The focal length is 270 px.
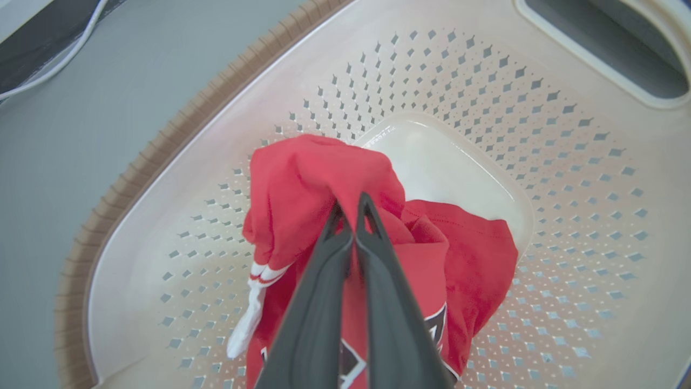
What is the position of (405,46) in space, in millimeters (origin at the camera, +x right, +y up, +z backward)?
(43, 100, -185)

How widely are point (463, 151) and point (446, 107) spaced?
4.3 centimetres

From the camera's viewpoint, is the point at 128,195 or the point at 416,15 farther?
the point at 416,15

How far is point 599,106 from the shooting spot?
142 millimetres

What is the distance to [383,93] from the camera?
0.224m

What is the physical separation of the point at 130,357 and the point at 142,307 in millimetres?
21

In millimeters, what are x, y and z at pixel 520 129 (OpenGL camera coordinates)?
(131, 43, -192)

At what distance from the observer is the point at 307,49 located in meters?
0.143

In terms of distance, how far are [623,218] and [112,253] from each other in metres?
0.260

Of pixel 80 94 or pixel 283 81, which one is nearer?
pixel 283 81

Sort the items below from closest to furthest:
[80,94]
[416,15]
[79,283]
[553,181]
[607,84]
1. [79,283]
2. [607,84]
3. [416,15]
4. [553,181]
5. [80,94]

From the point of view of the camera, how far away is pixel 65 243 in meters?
0.223

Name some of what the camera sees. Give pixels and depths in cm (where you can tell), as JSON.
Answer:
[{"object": "basket", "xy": [485, 108], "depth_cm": 20.3}, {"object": "red clothing", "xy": [302, 179]}]

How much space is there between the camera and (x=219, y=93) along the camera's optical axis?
0.123 meters

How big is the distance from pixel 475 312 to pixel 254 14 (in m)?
0.349

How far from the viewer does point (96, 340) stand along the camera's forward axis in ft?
0.329

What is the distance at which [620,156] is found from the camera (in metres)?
0.143

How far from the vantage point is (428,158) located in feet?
0.801
